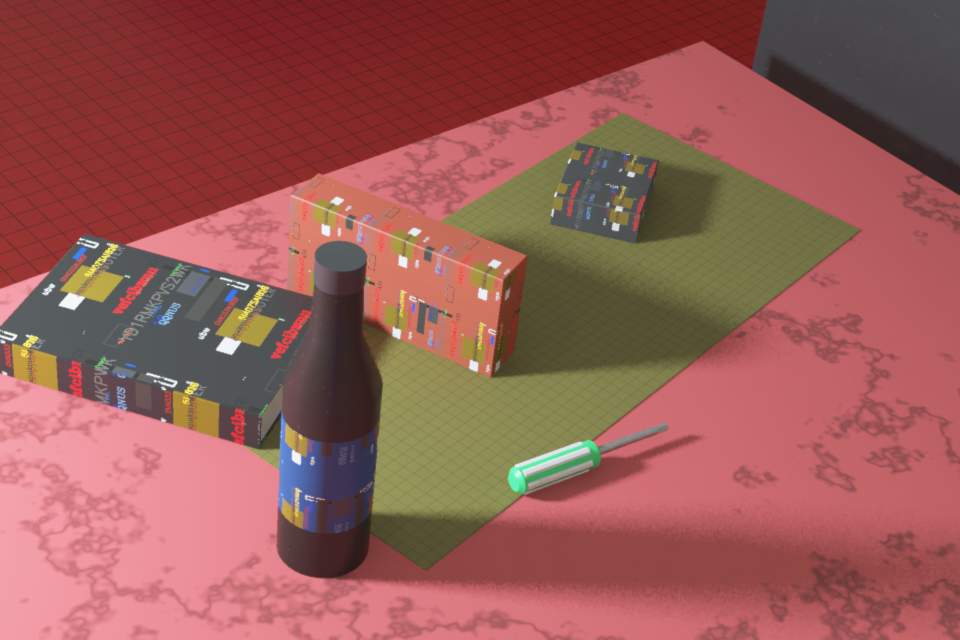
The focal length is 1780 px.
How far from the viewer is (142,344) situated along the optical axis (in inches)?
49.01

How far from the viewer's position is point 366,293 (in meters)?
1.319

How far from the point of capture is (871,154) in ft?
5.281

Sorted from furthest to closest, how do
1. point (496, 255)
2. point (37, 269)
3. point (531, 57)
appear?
1. point (531, 57)
2. point (37, 269)
3. point (496, 255)

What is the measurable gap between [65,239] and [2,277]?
5.00 inches

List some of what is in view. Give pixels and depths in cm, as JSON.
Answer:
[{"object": "box", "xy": [414, 273], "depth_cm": 128.5}]

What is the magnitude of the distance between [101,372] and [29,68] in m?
1.935

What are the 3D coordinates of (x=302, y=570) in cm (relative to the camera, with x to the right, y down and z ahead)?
(-11.3, 15.9, 112.6)

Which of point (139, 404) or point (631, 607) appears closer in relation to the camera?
point (631, 607)

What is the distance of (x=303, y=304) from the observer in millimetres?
1299

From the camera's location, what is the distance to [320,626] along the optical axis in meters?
1.095

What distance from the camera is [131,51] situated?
3.107 meters

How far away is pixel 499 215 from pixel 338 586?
1.456ft

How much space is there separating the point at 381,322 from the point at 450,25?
2.046m

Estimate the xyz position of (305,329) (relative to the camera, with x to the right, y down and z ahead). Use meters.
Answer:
(-0.125, 0.007, 1.276)

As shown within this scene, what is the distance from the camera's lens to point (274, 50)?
315.9cm

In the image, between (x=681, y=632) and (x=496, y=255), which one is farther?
(x=496, y=255)

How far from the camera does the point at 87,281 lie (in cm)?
129.6
